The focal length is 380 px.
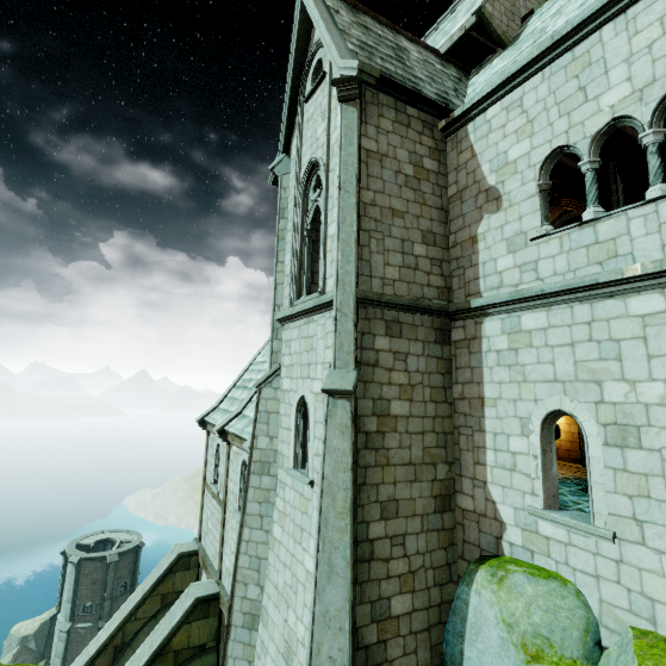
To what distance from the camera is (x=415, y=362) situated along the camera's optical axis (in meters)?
9.14

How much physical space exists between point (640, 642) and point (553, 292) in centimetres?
547

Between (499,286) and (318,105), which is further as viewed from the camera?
(318,105)

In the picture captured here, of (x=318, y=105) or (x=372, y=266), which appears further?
(x=318, y=105)

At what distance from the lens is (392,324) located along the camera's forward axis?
8.92 metres

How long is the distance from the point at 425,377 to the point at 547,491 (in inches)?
126

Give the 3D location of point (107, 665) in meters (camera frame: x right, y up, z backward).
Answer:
(-9.22, -13.54, -15.80)

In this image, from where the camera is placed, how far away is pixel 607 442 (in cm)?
670

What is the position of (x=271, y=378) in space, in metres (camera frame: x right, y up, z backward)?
(-1.87, -1.33, -11.42)

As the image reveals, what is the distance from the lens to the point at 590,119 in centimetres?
731

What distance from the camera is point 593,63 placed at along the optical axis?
7307 millimetres

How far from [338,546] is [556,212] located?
13909 mm

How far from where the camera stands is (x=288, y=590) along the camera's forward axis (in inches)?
368

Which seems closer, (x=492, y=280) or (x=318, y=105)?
(x=492, y=280)

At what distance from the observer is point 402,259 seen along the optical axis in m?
9.25

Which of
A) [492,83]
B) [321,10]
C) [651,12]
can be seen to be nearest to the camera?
[651,12]

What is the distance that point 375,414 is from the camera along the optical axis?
8.44m

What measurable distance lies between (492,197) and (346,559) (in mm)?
8407

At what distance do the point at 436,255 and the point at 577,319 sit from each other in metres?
3.67

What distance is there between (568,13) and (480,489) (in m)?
12.5

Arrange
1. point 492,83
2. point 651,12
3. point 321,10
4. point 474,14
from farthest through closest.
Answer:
1. point 474,14
2. point 321,10
3. point 492,83
4. point 651,12

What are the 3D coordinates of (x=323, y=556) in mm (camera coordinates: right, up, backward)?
(-191, -4156, -7275)

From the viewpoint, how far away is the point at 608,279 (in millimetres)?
6627
